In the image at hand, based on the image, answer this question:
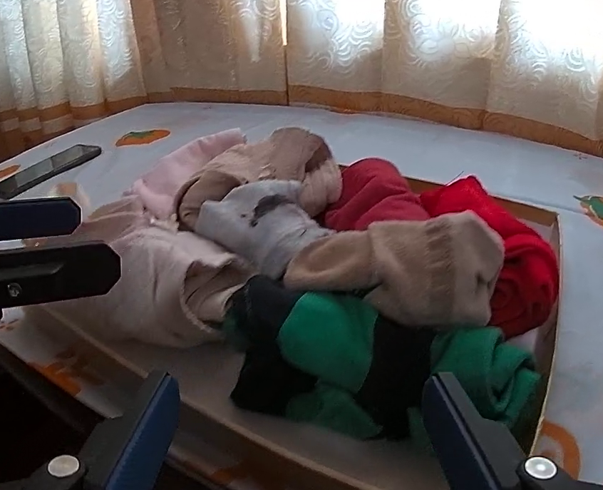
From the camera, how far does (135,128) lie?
60.8cm

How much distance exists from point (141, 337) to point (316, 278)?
0.090 m

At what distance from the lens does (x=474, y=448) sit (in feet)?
0.254

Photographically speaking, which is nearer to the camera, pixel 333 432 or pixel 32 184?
pixel 333 432

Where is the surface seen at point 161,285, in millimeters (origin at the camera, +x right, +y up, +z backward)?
(-63, -18, -190)

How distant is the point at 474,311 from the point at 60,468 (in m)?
0.151

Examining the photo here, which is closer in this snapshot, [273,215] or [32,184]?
[273,215]

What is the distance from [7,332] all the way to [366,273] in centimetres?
21.2

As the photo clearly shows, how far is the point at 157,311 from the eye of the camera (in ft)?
0.626

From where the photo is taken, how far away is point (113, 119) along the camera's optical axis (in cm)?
67.2

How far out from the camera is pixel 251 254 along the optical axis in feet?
0.721

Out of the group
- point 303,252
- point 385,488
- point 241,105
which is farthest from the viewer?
point 241,105

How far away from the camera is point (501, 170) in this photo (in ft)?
1.369

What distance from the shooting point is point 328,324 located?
0.168 meters

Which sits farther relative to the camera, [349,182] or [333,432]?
[349,182]

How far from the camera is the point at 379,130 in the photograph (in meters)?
0.522

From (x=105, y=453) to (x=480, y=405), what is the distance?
122 millimetres

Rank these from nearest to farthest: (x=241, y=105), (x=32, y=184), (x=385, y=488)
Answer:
(x=385, y=488) → (x=32, y=184) → (x=241, y=105)

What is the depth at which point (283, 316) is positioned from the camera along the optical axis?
17.1 cm

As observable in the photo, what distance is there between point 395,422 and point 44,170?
0.501 metres

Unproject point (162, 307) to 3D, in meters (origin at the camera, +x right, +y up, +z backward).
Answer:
(-0.063, -0.028, -0.190)

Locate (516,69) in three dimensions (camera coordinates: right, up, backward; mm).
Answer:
(282, 233, -496)

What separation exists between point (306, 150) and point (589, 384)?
0.754ft
